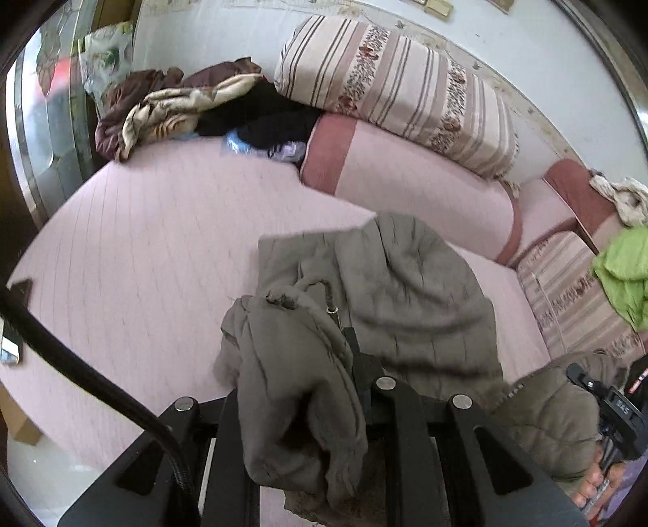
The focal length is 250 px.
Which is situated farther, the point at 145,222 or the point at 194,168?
the point at 194,168

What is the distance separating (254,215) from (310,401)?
0.456 meters

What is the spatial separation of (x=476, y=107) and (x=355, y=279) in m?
0.689

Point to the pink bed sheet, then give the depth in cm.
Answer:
(142, 243), 34.4 cm

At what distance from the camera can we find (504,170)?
0.597 m

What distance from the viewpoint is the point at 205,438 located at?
6.8 centimetres

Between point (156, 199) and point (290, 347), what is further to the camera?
point (156, 199)

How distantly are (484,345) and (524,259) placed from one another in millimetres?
678

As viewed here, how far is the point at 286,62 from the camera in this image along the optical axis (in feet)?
1.574

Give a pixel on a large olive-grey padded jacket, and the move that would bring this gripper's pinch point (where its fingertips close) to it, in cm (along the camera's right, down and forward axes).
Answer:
(405,292), offset (11.0, -0.7, 19.1)

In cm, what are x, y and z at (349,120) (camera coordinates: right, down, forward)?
(7.3, -42.0, 60.4)

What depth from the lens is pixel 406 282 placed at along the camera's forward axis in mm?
332

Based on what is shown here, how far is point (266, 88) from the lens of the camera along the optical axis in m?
0.592

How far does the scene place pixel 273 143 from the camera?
62.8cm

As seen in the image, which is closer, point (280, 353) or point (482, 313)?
point (280, 353)

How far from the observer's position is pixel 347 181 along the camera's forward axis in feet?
2.096

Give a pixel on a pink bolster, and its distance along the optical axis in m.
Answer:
[405, 178], 0.626 m

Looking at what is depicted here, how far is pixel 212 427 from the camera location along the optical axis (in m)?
0.068

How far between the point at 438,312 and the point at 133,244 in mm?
497

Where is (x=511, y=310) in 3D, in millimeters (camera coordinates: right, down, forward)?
(551, 115, 574)

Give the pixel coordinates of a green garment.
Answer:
(624,272)
